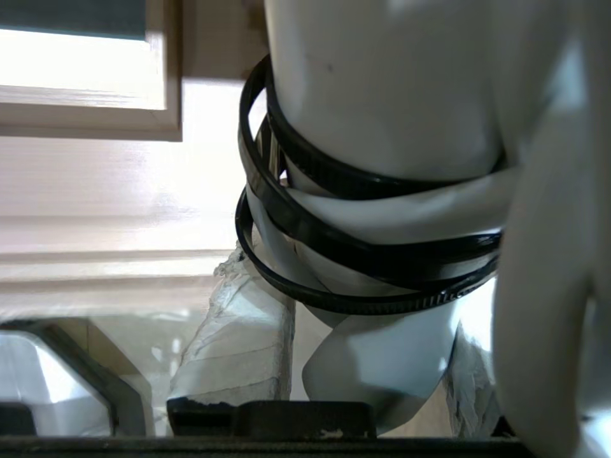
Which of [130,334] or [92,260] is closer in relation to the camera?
[92,260]

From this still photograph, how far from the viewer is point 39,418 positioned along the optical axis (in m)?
0.546

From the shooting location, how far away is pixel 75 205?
0.504 m

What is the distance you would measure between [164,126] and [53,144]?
0.424ft

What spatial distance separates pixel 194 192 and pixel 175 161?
44 millimetres

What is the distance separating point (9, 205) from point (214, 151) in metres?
0.245

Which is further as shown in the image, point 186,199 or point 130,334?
point 130,334

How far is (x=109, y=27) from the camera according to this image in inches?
19.69

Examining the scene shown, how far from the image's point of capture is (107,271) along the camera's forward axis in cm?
44.6

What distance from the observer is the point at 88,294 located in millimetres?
392

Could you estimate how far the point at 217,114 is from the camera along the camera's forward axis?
0.534m

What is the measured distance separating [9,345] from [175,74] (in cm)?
40.6

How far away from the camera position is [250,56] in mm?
539

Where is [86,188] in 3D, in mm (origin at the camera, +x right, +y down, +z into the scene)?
(-266, -49, 506)

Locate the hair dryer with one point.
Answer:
(398, 115)

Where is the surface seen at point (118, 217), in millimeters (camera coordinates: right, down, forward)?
(-231, -15, 514)

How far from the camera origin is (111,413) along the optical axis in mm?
600
